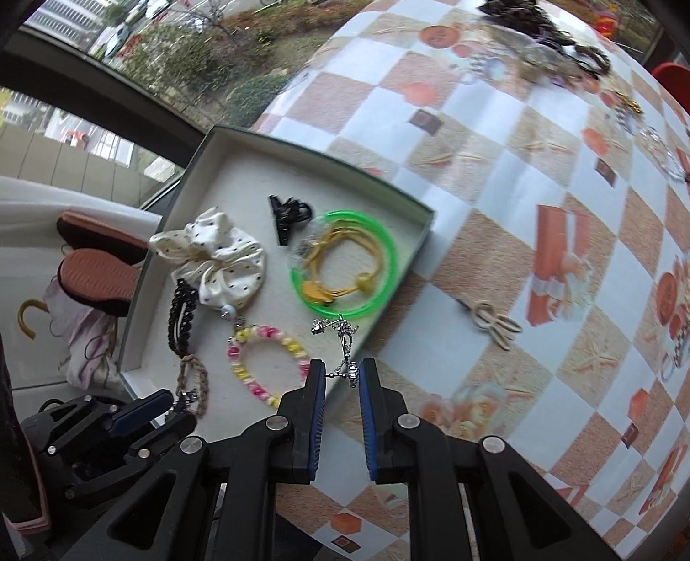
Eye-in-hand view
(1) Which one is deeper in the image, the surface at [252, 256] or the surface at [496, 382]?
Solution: the surface at [252, 256]
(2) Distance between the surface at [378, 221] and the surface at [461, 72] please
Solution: 7.1in
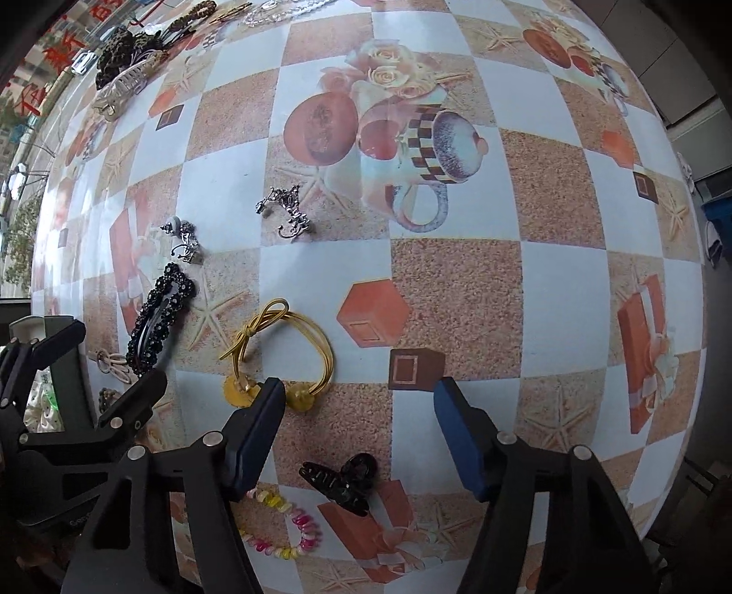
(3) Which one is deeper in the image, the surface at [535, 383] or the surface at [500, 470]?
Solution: the surface at [535, 383]
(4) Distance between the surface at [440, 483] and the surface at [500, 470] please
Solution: 3.1in
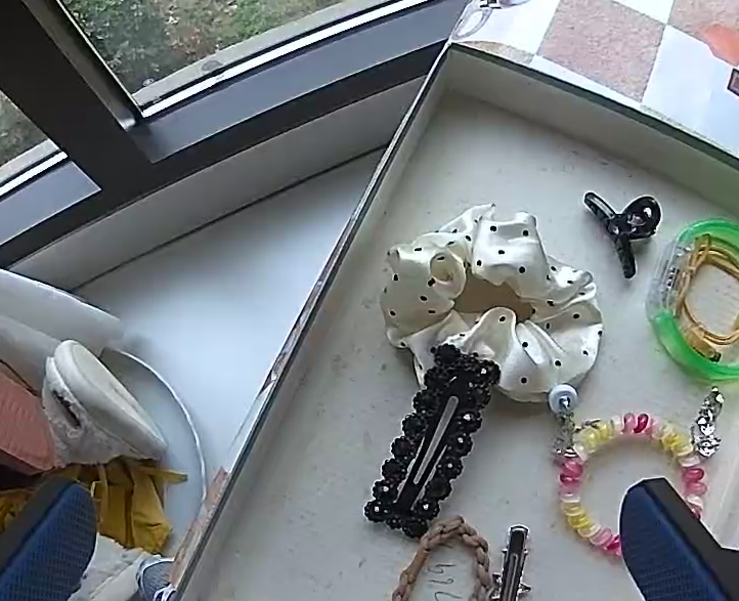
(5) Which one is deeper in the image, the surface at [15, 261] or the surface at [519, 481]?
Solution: the surface at [15, 261]
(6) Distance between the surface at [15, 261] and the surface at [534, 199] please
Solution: 29.8in
